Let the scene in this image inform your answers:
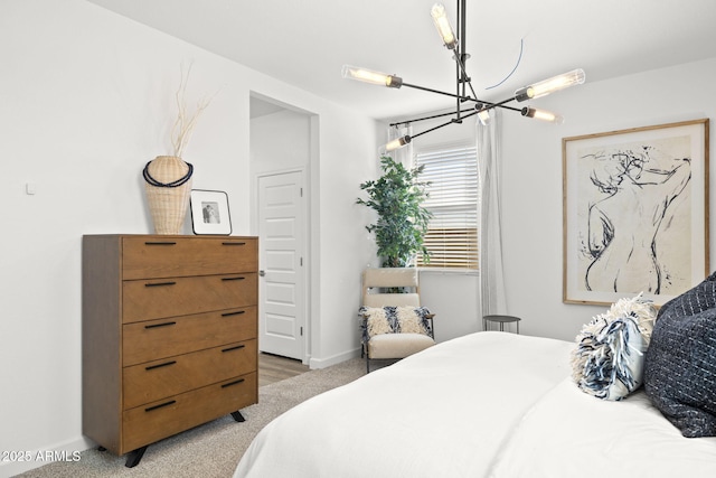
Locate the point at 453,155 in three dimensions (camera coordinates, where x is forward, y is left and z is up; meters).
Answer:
(4.81, -1.03, 0.90)

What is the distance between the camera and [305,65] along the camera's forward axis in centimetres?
366

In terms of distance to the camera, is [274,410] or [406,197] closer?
[274,410]

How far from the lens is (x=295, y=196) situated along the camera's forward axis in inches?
190

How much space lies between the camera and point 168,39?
316 cm

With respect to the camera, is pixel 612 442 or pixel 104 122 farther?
pixel 104 122

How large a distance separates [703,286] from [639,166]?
2729mm

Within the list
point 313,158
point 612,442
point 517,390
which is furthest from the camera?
point 313,158

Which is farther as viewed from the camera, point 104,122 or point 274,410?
point 274,410

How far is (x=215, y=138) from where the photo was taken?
136 inches

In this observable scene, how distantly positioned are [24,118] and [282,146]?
265 cm

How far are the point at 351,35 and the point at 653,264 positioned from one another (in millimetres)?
3002

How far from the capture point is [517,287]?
170 inches

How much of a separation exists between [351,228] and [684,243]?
9.68 feet

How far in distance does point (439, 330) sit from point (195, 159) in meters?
3.03

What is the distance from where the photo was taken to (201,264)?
9.39ft

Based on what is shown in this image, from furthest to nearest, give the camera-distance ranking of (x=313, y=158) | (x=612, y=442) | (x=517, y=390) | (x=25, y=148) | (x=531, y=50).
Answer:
1. (x=313, y=158)
2. (x=531, y=50)
3. (x=25, y=148)
4. (x=517, y=390)
5. (x=612, y=442)

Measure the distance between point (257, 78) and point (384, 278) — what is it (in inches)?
89.9

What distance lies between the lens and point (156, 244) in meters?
2.61

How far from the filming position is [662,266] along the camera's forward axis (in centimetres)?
362

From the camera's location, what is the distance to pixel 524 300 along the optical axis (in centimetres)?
429

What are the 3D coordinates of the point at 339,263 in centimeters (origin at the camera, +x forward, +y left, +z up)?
(468, 19, -26)

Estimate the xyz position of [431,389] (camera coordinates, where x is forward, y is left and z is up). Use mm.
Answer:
(1616, -265, -542)
